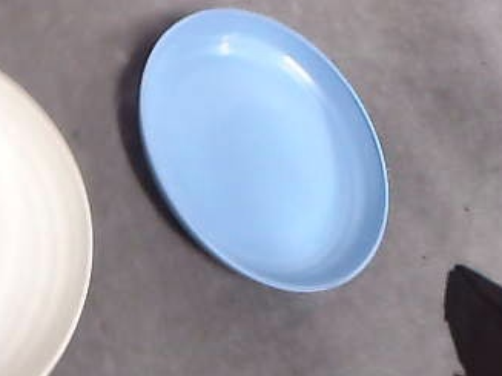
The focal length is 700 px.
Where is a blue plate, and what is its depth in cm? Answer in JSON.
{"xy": [263, 148], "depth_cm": 47.5}
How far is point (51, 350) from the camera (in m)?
0.325
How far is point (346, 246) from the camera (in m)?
0.464
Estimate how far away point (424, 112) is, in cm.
60.7
